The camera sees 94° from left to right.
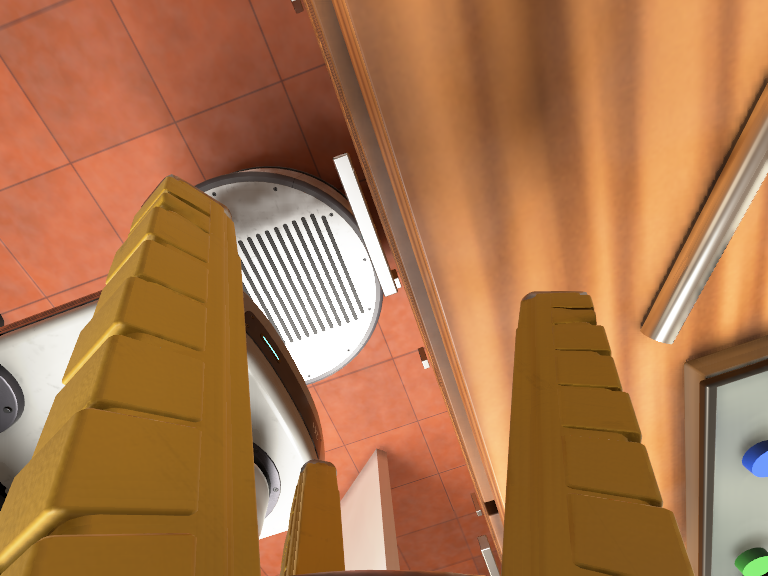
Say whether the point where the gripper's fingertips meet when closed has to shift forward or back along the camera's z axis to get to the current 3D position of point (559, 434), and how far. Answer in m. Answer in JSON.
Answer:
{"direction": "back", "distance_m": 0.061}

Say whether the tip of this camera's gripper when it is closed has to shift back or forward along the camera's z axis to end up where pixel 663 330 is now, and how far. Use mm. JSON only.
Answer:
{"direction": "forward", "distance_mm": 58}

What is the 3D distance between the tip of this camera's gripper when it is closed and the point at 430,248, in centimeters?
6.8

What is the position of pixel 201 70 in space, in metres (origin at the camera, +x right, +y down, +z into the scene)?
(-0.457, -0.544, 0.897)

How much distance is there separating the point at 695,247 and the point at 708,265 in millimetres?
10

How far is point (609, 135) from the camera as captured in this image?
0.165 meters

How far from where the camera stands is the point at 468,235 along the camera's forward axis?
17.7 cm

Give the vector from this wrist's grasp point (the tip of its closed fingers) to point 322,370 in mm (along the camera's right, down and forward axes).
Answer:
(-156, 200, 828)

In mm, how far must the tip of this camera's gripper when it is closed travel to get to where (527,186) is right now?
110

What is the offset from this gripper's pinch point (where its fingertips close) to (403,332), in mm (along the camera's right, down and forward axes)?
(76, 131, 1090)

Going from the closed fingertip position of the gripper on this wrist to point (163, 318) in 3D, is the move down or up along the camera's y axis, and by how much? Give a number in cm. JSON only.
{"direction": "up", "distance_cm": 1.6}

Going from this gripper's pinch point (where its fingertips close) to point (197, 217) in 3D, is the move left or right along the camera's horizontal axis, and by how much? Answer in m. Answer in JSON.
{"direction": "left", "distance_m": 0.037}

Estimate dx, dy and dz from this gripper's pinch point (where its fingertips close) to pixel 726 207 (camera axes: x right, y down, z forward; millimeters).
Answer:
(171, -59, 35)

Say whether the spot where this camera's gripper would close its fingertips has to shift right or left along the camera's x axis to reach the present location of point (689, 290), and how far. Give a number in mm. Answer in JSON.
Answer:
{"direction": "right", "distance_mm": 165}

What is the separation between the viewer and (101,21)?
84.5 cm

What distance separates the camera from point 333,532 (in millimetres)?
112

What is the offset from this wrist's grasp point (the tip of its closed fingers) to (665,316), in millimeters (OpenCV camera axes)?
(158, -6, 56)

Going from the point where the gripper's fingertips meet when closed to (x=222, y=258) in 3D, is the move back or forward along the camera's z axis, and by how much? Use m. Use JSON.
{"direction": "back", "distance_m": 0.047}

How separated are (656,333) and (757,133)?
101mm
